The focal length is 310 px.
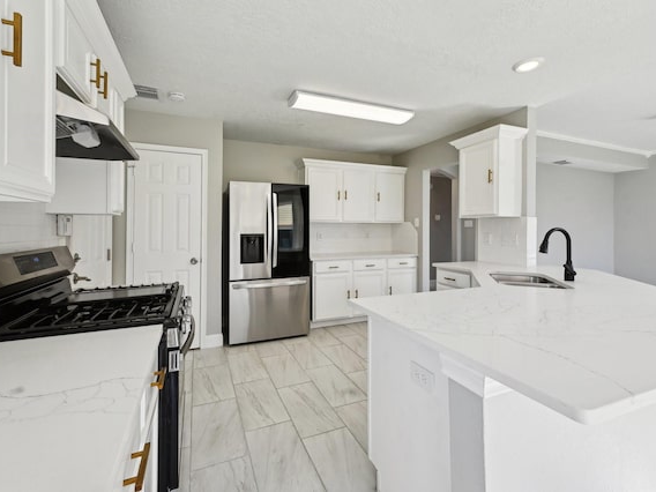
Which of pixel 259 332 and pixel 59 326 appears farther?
pixel 259 332

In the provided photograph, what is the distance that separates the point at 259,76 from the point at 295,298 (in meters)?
2.21

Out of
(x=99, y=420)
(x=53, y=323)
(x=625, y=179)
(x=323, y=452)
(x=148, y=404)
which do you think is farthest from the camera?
(x=625, y=179)

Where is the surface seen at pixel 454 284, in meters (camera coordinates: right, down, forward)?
(1.22, 0.38, 3.10)

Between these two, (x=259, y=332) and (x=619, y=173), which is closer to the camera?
(x=259, y=332)

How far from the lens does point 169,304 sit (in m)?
1.45

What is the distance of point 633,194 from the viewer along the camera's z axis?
17.6 ft

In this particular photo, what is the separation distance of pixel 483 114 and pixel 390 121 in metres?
0.96

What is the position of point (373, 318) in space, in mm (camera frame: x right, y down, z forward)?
(196, 316, 1381)

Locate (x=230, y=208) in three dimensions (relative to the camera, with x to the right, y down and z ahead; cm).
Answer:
(-102, -39, 321)

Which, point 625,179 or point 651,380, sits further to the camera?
point 625,179

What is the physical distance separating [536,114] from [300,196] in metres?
2.52

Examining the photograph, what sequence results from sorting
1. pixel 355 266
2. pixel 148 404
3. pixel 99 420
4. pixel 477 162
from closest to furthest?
pixel 99 420
pixel 148 404
pixel 477 162
pixel 355 266

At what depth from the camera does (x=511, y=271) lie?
2.76m

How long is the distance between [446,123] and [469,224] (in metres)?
2.41

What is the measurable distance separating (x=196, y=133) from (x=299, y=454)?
117 inches

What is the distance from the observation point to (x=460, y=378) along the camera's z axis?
91 centimetres

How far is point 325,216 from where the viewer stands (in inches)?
162

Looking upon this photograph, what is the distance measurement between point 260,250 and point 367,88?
73.1 inches

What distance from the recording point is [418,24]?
1.82m

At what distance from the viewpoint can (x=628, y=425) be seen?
1.08 m

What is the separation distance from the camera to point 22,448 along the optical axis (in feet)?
1.67

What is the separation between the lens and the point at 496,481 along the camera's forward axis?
0.91 metres
